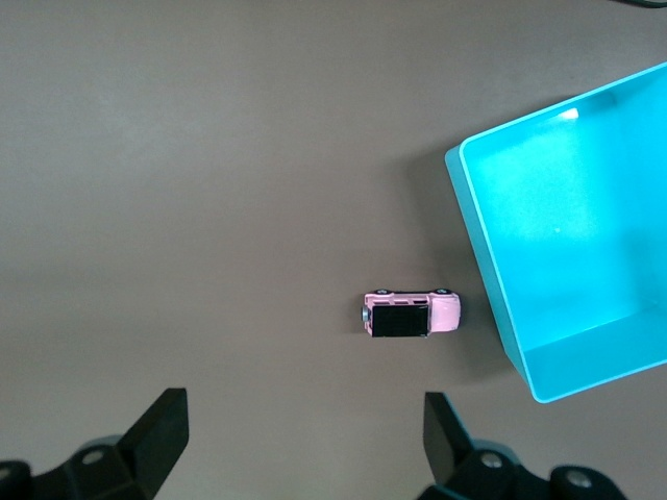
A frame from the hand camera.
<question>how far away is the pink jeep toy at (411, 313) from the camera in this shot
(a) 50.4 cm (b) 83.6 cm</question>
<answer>(a) 50.4 cm</answer>
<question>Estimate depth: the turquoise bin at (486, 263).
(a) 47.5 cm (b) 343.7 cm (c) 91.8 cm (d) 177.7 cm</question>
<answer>(a) 47.5 cm</answer>
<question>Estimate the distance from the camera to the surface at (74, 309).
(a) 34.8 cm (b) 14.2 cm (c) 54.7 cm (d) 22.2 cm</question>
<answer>(c) 54.7 cm</answer>
